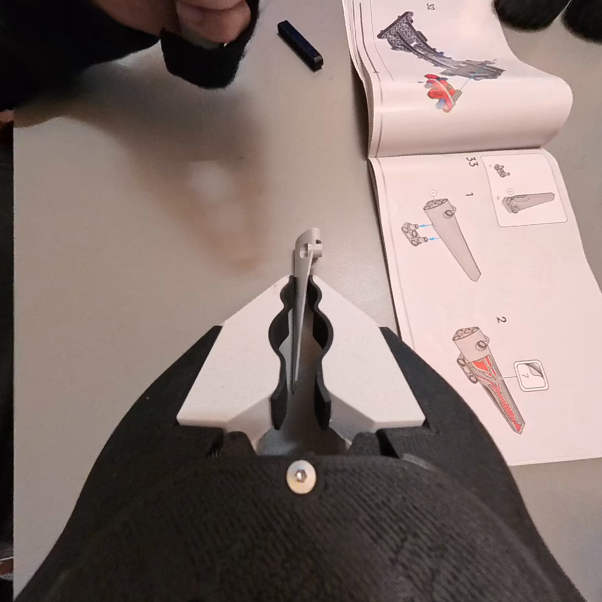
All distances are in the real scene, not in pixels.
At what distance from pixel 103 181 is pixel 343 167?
0.17m

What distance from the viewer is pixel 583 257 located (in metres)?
0.16

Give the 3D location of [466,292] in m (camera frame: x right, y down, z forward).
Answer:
(0.101, -0.005, 0.153)

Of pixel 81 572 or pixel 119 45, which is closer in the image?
pixel 81 572

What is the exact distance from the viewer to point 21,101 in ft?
0.60

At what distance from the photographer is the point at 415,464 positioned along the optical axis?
0.181ft

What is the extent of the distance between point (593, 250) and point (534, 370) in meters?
0.09

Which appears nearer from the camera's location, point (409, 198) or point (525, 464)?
point (525, 464)

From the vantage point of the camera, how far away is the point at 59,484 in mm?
125

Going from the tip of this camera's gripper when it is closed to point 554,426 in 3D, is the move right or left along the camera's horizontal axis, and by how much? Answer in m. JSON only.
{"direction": "right", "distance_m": 0.135}

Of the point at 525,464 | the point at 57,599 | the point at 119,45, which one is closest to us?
the point at 57,599

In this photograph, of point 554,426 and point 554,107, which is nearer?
point 554,426

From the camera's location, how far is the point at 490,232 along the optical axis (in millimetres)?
164

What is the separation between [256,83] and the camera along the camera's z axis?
19.9 centimetres

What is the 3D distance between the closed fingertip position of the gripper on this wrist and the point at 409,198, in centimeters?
9.2

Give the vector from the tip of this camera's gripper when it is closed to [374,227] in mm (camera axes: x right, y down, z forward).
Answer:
(48, -34, 14)

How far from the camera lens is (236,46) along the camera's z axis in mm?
144

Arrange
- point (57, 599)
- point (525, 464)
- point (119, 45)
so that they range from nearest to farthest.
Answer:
point (57, 599), point (525, 464), point (119, 45)

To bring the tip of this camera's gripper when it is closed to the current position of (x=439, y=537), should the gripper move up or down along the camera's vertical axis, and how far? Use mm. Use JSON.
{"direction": "down", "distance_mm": 54}

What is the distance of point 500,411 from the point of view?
0.446 ft

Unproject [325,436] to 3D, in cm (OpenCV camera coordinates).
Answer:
(1.3, 7.1, 13.2)

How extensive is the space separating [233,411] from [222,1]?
0.579 feet

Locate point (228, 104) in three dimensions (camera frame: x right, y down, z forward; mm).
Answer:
(-56, -151, 193)

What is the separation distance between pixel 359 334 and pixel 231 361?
0.04 m

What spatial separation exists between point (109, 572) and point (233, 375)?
1.68 inches

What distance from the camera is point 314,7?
224 mm

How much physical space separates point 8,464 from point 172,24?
0.955 ft
